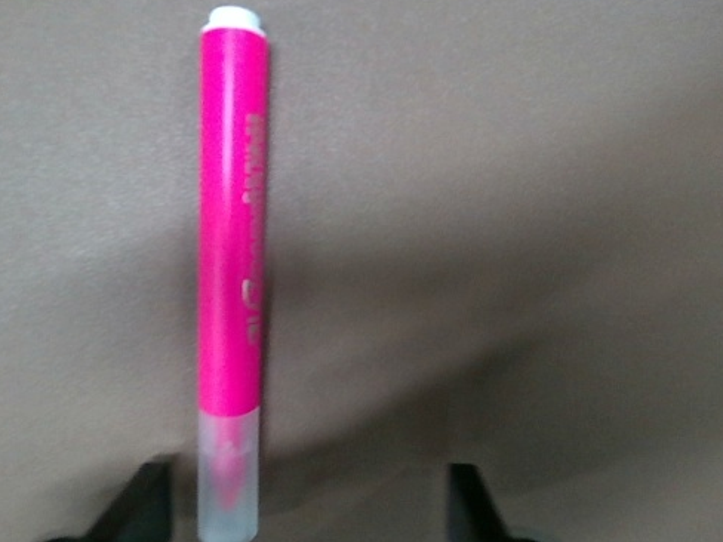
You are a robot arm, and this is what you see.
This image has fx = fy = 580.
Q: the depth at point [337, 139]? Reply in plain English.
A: Maybe 14.5 centimeters.
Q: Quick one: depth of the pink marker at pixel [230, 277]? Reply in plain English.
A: Its depth is about 13.2 centimeters.
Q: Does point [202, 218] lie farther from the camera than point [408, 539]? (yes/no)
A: no
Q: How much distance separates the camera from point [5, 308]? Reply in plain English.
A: About 13.9 centimeters from the camera.
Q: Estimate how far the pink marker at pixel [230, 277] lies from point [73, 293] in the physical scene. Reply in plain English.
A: roughly 4.3 centimeters
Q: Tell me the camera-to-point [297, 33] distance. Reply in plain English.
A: Somewhere near 14.0 centimeters.
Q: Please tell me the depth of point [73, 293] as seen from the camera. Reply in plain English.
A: Approximately 14.1 centimeters.
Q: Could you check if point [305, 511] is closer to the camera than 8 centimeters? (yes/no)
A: no
